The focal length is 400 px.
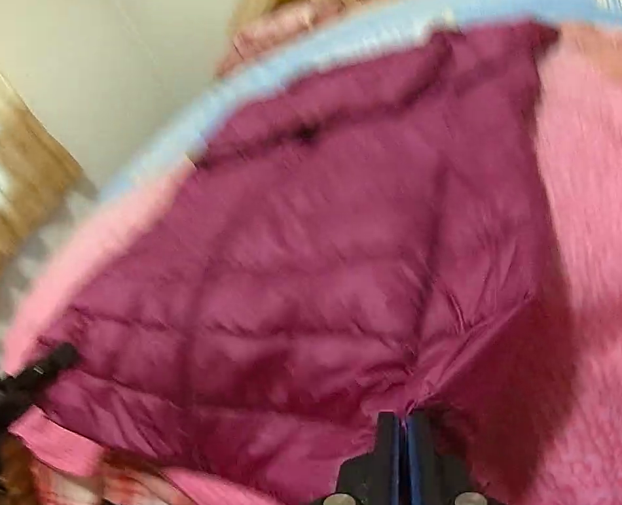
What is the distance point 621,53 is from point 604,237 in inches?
9.78

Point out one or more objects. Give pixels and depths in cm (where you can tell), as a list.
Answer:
- blue blanket band [289,59]
- plaid cloth [79,497]
- jacket [328,261]: 21.9 cm

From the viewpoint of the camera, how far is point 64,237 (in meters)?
1.77

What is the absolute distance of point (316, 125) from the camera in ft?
1.24

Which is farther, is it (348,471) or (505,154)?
(505,154)

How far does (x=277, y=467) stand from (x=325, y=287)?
91 millimetres

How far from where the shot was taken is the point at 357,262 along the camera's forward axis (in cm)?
20.5

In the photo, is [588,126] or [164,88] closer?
[588,126]

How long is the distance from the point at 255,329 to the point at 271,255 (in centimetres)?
6.1

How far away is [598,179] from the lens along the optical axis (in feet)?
0.59

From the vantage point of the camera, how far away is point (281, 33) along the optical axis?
58.38 inches

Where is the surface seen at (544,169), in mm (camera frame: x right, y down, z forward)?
(136, -55, 209)

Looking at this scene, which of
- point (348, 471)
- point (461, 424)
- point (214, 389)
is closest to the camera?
point (348, 471)

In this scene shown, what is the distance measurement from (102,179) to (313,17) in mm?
1355

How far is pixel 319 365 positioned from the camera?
0.569 ft

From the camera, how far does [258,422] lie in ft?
0.60

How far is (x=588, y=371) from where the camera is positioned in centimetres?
12.5

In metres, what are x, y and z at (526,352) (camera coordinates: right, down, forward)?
(0.090, 0.041, 0.147)
